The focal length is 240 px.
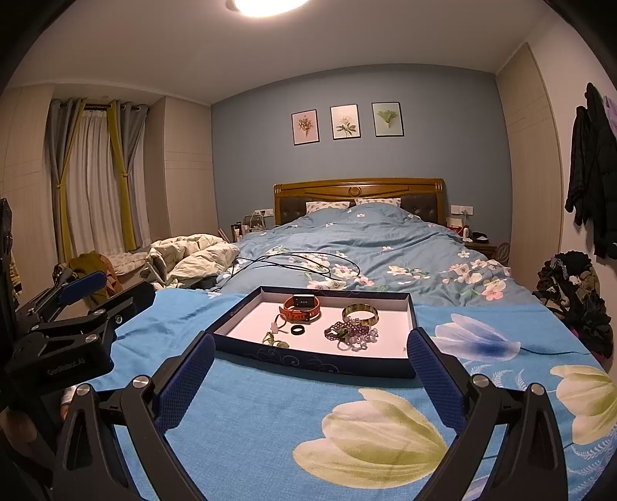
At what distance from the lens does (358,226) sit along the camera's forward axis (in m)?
1.671

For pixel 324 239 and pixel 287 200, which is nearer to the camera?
pixel 324 239

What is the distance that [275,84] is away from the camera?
223.2 centimetres

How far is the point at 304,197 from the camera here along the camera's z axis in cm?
246.9

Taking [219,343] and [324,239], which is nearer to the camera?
[219,343]

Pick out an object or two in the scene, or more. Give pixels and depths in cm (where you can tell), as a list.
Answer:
- cloth (270, 416): 21.1 cm
- orange watch (301, 307)
- purple bead bracelet (353, 333)
- blue floral duvet (366, 246): 126.4 cm
- gold-green bangle (360, 313)
- black cable (293, 262)

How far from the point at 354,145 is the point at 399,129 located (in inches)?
20.31

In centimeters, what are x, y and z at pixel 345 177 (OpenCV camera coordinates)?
(37.5, -94.8, 235.5)

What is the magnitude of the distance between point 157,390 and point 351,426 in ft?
0.646

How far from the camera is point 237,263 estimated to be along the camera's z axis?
1233mm

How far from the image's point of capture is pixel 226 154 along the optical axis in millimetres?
2725

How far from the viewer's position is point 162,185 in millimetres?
2161

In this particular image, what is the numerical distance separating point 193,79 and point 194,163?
3.553ft

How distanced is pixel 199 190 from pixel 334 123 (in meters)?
1.820

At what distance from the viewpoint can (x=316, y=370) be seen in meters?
0.279

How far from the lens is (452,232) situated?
1.394 m

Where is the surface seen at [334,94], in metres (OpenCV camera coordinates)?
(0.271, -1.881, 2.083)

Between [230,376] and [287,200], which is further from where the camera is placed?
[287,200]
